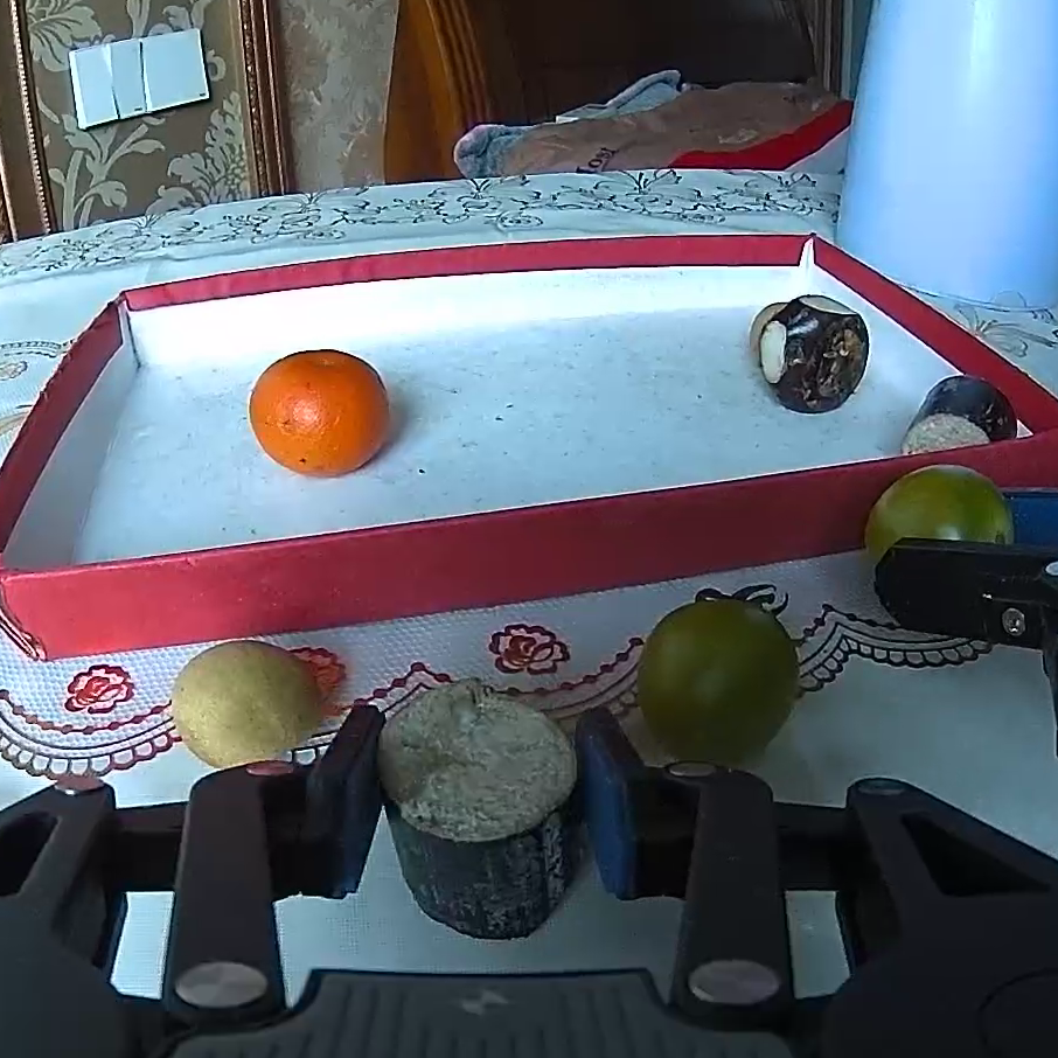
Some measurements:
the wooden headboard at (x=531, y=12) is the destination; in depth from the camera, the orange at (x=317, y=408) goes farther
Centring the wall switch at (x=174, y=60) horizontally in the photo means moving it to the right.
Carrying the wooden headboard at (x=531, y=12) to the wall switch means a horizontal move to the left in the frame.
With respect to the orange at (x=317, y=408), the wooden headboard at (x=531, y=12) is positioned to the right in the frame.
